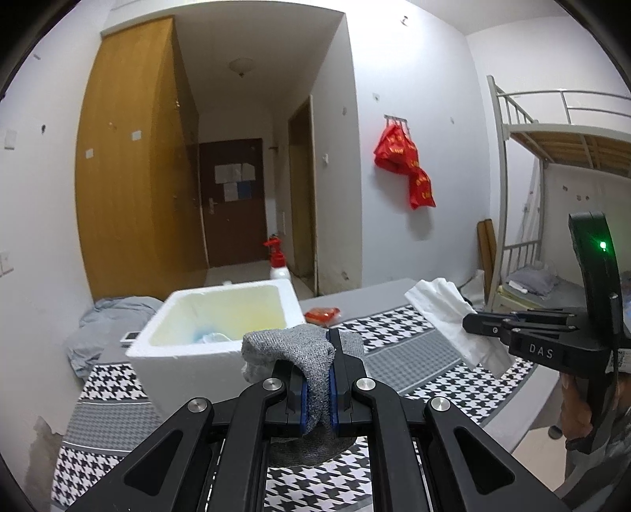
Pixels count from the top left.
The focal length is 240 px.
Operator: How far away does pixel (x=216, y=82) sit from the point where this was shot? Give it in m. Just the number.
Robot: 2.05
Operator: Report the depth value at pixel (x=439, y=104). Give it in m. Just the number.
Robot: 1.47
Operator: Pixel (x=120, y=331) to pixel (x=267, y=273), how far? Give it in m. Just the number.
Robot: 2.54
Operator: Depth check: which is nearer the camera, pixel (x=163, y=267) or pixel (x=267, y=273)?
Robot: pixel (x=163, y=267)
Operator: Camera distance of pixel (x=262, y=123)? Give it in m. Just the number.
Robot: 3.37
